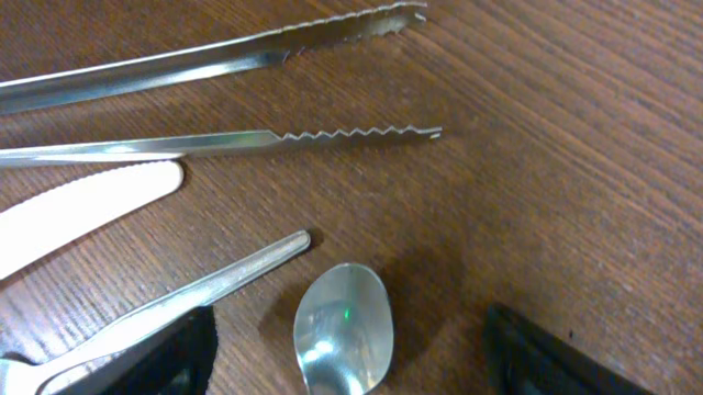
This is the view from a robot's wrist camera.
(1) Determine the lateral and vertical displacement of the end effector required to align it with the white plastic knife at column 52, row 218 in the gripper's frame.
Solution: left: 10.4 cm / up: 1.2 cm
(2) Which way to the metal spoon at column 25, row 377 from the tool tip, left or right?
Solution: left
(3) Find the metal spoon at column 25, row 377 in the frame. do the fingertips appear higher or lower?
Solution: higher
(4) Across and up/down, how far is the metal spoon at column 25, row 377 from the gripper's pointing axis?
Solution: left: 10.6 cm / down: 3.2 cm
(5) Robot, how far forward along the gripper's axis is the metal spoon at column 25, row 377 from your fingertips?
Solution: about 0.7 cm
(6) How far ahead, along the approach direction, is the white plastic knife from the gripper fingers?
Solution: about 3.6 cm
